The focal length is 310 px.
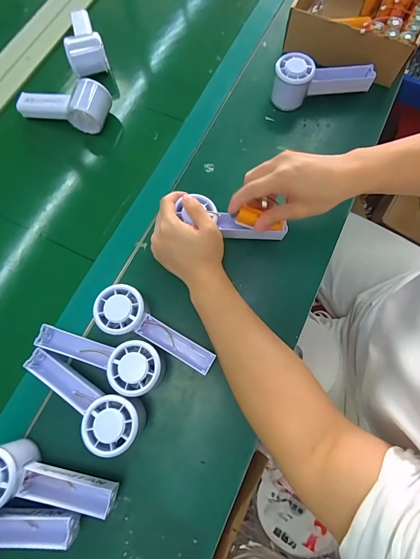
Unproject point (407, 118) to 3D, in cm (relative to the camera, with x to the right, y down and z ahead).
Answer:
(63.7, -52.4, 101.0)

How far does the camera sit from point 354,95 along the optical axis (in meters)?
0.51

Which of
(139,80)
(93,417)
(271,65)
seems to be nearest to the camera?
(93,417)

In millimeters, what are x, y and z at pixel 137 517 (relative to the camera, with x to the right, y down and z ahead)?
(-84, 272, 367)

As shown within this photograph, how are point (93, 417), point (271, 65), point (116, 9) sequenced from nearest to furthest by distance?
point (93, 417) < point (271, 65) < point (116, 9)

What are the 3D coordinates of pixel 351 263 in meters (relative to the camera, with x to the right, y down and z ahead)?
(0.270, -0.032, 0.606)

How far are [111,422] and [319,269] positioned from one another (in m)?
0.33

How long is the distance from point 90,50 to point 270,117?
315 millimetres

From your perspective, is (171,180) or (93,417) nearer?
(93,417)

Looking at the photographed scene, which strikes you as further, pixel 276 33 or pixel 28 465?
pixel 276 33

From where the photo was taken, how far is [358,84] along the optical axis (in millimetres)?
482

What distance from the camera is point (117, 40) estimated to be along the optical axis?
4.419ft

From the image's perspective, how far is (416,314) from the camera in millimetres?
354

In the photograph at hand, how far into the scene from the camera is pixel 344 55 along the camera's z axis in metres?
0.51

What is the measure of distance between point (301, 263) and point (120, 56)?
1503mm

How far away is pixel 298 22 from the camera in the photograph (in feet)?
1.55

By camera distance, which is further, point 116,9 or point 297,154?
point 116,9

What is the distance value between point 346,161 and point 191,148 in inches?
9.52

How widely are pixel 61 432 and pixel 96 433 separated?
10.8 cm

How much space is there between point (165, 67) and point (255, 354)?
164.4 cm

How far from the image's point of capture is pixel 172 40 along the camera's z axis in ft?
4.49

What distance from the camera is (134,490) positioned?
0.37 metres

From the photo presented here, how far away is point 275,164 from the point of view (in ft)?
1.12
